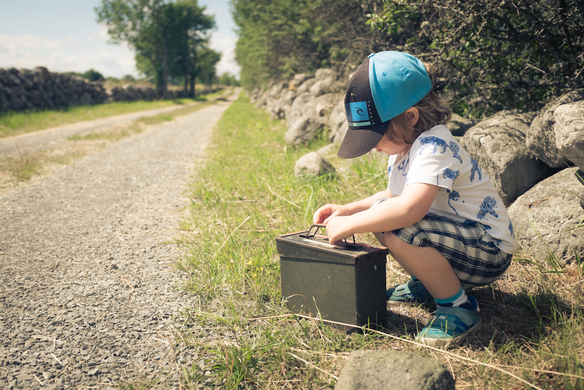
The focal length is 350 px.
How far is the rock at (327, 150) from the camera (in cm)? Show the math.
Opposite edges: (318, 153), (335, 146)
Real span ≈ 24.7 cm
Span in pixels = √((335 - 318)² + (153 - 146)²) = 18 px
Depth = focal length · real span / span in pixels = 350 · 24.7 / 18 = 480.3 cm
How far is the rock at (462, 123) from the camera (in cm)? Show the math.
Opposite edges: (452, 113), (473, 125)
Real span ≈ 20.5 cm
Span in pixels = √((473 - 452)² + (125 - 113)²) = 24 px
Depth = focal length · real span / span in pixels = 350 · 20.5 / 24 = 299.0 cm
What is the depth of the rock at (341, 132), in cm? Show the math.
Opposite edges: (346, 120), (335, 145)
Real span ≈ 36.2 cm
Span in pixels = √((346 - 335)² + (145 - 120)²) = 27 px
Depth = focal length · real span / span in pixels = 350 · 36.2 / 27 = 469.3 cm
